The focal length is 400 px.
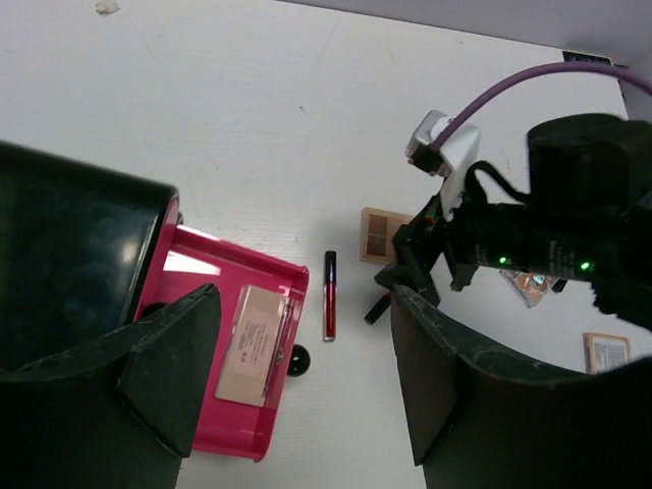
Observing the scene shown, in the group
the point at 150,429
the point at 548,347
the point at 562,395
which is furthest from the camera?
the point at 548,347

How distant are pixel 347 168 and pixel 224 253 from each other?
222mm

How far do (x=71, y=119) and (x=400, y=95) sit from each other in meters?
0.422

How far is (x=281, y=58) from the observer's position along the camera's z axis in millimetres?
534

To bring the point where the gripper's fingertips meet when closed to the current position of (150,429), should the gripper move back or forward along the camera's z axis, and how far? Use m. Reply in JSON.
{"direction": "back", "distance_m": 0.059}

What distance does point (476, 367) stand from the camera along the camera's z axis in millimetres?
72

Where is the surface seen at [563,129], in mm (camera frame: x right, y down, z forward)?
(163, -79, 263)

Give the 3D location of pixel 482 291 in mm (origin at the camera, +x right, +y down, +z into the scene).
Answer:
(217, 58, 528)

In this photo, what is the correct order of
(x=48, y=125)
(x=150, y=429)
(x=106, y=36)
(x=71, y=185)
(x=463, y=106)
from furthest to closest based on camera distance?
(x=463, y=106) → (x=106, y=36) → (x=48, y=125) → (x=71, y=185) → (x=150, y=429)

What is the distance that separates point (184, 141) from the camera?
0.471m

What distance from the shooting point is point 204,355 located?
130 millimetres

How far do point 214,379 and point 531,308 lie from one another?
42.8 centimetres

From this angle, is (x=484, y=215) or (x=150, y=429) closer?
(x=150, y=429)

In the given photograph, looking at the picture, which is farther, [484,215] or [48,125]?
[48,125]

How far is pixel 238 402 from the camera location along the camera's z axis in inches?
14.16

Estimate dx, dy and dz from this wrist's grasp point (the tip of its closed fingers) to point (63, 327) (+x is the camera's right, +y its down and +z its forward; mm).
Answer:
(-145, 30, 84)

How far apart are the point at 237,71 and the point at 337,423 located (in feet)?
1.456

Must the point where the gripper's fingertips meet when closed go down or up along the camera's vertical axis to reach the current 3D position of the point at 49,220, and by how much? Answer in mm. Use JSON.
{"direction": "up", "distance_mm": 34}

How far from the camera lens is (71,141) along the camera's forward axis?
0.438 m

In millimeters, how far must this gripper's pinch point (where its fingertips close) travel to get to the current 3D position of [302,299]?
222

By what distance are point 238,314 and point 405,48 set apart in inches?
18.56

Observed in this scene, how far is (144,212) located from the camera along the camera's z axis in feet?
0.858

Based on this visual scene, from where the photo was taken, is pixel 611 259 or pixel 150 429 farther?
pixel 611 259

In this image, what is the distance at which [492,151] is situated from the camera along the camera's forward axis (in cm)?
59.3

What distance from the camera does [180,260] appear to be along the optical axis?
0.368 meters

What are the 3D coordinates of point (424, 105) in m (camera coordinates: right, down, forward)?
(0.154, -0.208, 0.579)

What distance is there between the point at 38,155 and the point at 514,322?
0.546 metres
